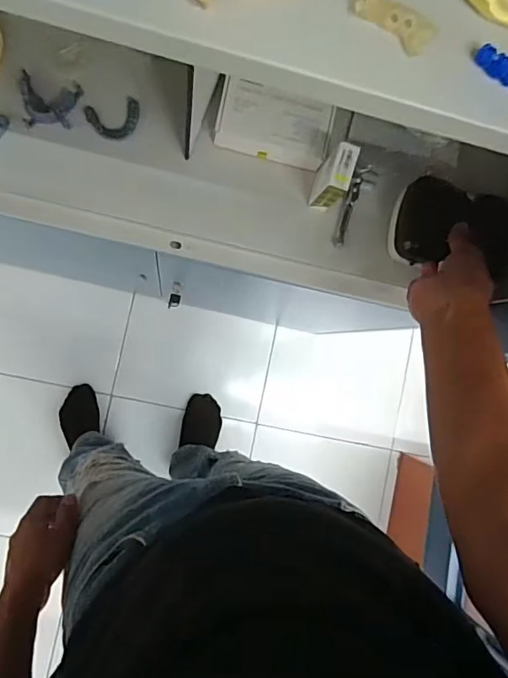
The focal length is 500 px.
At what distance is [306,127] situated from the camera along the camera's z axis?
0.608 m

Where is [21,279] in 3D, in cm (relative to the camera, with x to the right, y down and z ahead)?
(-61.6, -15.8, 131.0)

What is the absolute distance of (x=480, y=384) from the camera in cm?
44.9

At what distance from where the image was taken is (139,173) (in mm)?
597

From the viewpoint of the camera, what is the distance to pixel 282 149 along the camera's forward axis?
620 millimetres

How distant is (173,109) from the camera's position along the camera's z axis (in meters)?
0.617

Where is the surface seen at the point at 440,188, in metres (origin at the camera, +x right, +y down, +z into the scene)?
(0.219, -0.177, 0.596)

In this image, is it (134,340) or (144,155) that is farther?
(134,340)

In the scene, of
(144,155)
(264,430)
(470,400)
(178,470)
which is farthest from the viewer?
(264,430)

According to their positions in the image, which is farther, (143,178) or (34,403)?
(34,403)

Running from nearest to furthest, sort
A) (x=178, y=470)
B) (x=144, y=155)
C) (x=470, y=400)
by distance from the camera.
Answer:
1. (x=470, y=400)
2. (x=144, y=155)
3. (x=178, y=470)

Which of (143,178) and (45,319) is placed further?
(45,319)

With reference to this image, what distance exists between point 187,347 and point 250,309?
0.196 meters

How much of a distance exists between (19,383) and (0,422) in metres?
0.116

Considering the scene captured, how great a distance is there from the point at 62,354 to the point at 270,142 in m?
1.022

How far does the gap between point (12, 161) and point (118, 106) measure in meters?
0.142

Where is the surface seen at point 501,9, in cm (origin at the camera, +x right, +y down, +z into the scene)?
(12.2, -16.2, 24.7)

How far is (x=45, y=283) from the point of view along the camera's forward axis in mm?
1348

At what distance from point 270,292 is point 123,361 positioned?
0.424m

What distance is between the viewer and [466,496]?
1.273 feet

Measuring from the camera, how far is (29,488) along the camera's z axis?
1.422 m

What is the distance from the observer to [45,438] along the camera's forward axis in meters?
1.433

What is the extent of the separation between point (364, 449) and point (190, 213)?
0.934 m
